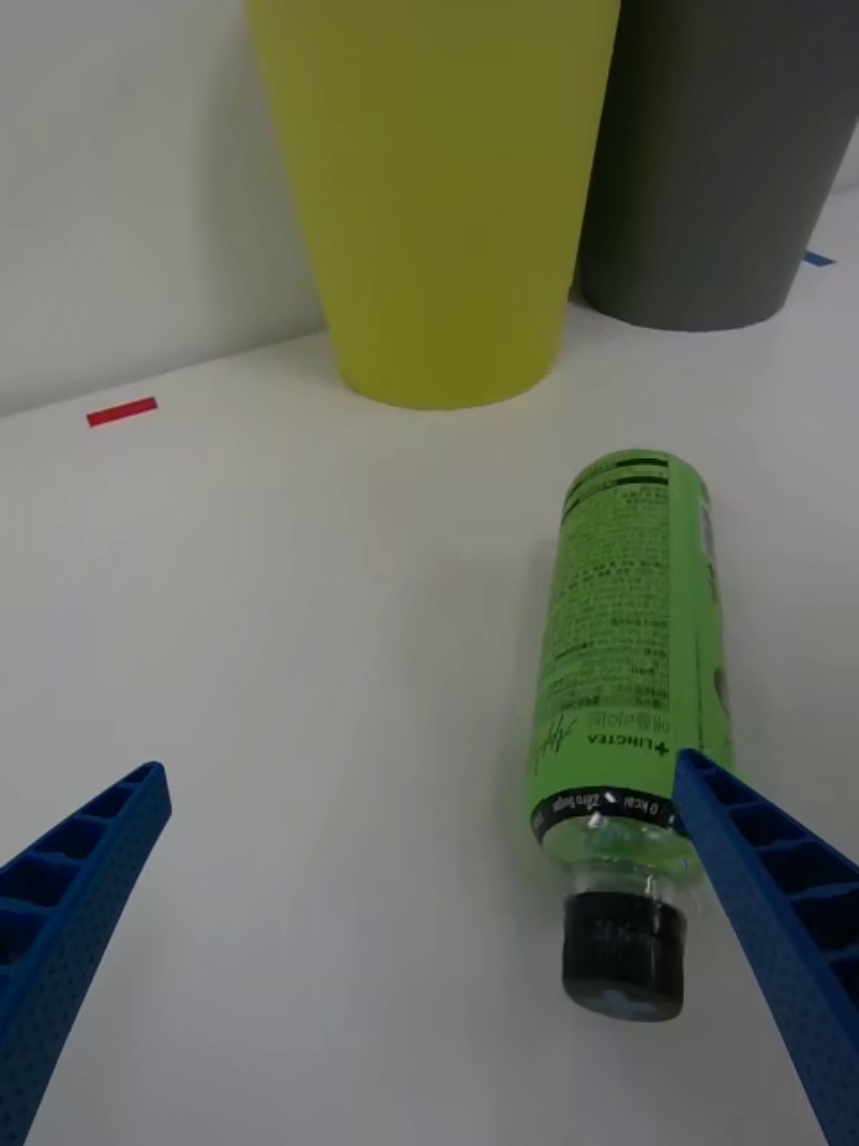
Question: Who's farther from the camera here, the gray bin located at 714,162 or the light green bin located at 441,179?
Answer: The gray bin.

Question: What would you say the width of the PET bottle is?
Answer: 59 millimeters.

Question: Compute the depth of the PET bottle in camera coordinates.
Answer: 216 millimeters.

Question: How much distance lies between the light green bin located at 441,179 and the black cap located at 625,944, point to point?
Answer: 339 millimeters.

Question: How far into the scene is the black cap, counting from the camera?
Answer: 175 millimeters.

